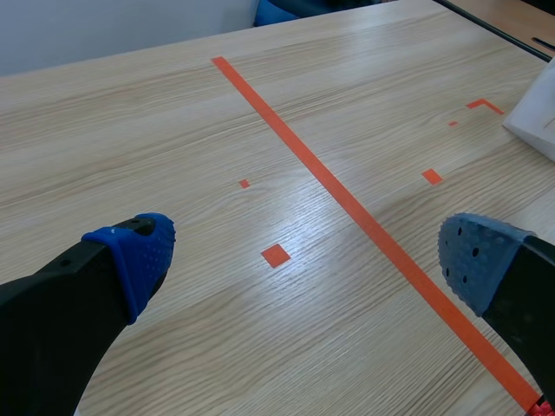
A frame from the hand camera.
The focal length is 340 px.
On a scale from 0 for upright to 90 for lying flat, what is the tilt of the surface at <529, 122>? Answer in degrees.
17°
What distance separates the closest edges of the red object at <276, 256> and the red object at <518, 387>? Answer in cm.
8 centimetres
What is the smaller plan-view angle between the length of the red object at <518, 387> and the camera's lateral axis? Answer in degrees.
56°
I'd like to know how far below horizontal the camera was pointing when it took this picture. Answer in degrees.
55°
